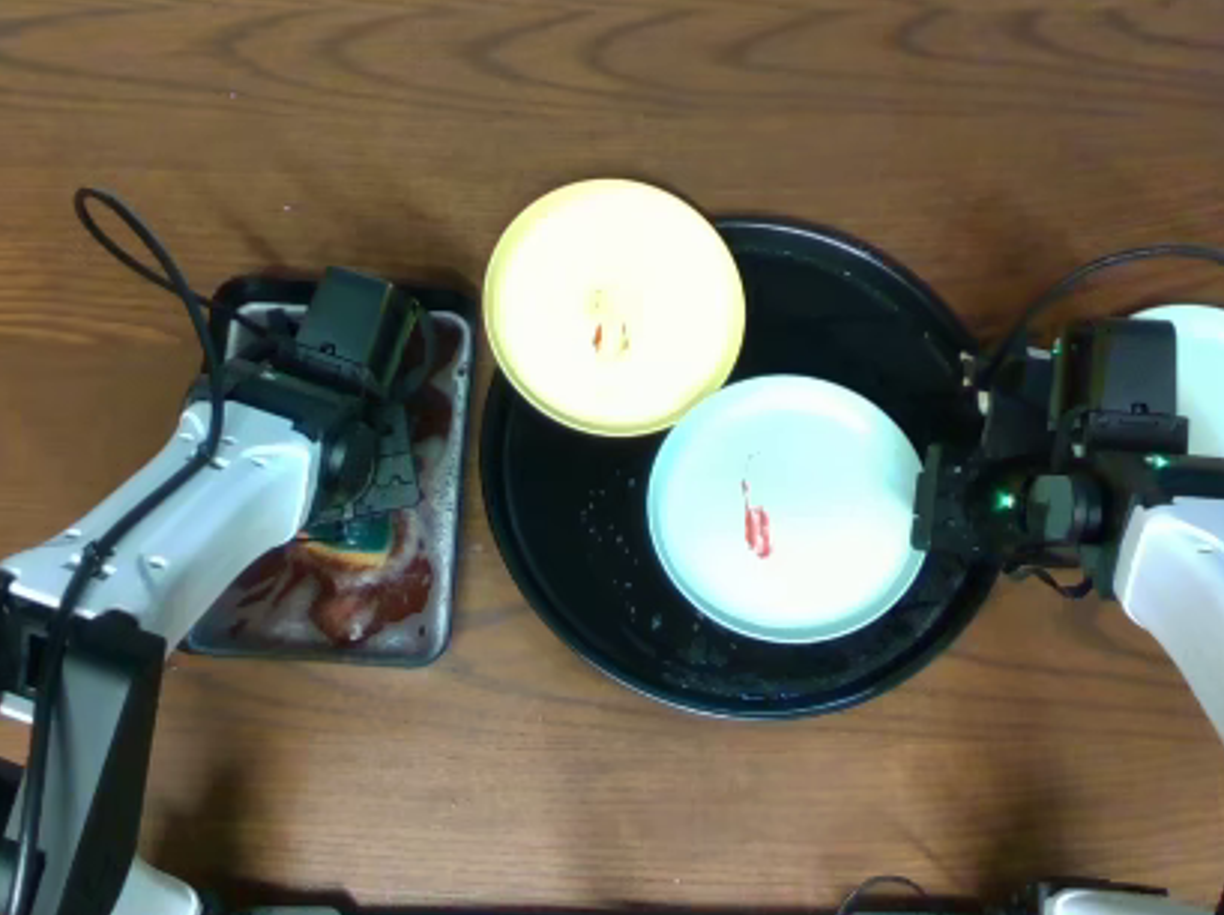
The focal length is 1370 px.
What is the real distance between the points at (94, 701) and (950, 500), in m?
0.530
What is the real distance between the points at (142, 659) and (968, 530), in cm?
52.4
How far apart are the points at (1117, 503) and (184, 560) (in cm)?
41.4
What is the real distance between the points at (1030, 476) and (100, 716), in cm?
53.0
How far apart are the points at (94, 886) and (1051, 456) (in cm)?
55.2
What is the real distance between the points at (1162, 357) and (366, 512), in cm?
44.4
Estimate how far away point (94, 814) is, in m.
0.450
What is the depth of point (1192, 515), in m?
0.595
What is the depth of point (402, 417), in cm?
82.8
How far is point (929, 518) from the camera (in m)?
0.793
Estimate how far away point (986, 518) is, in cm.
78.0
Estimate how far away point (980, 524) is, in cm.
78.8
